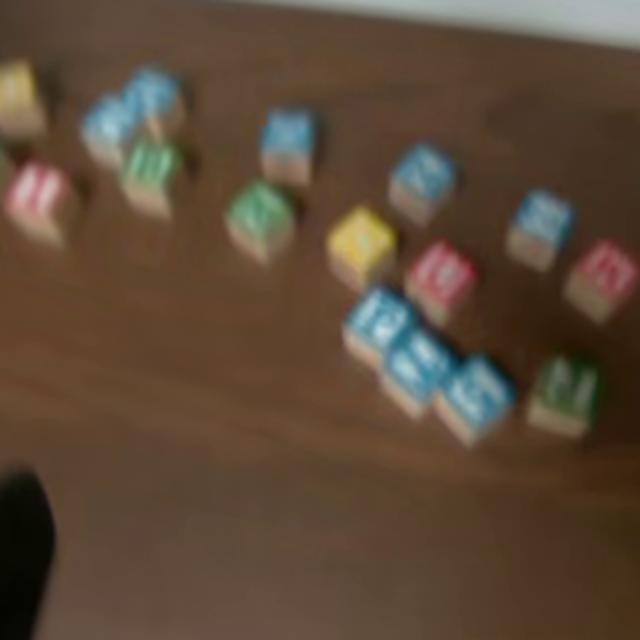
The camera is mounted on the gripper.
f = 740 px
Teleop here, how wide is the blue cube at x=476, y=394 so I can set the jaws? Around 0.039 metres
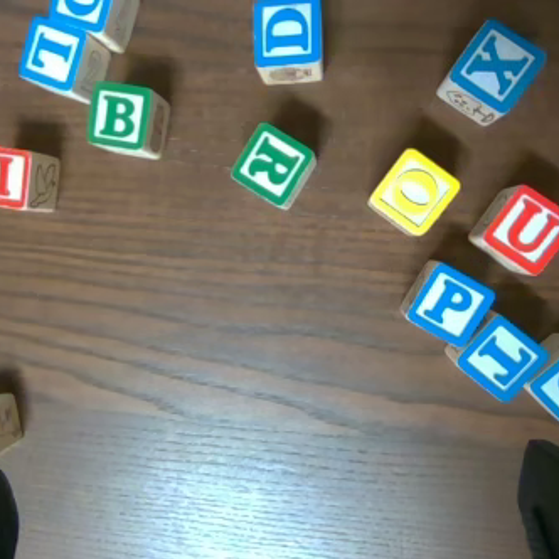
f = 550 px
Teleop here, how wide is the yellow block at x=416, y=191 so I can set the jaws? Around 0.029 metres
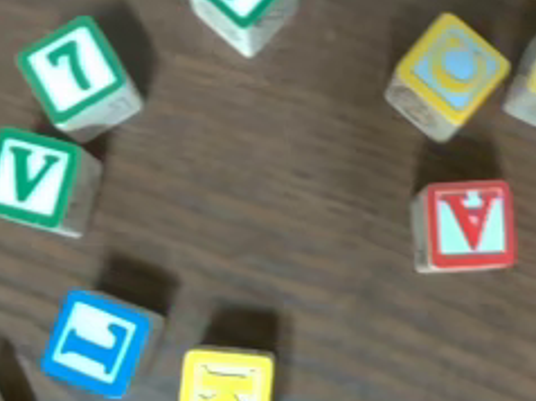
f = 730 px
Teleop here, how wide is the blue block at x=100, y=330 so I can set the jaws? Around 0.031 metres
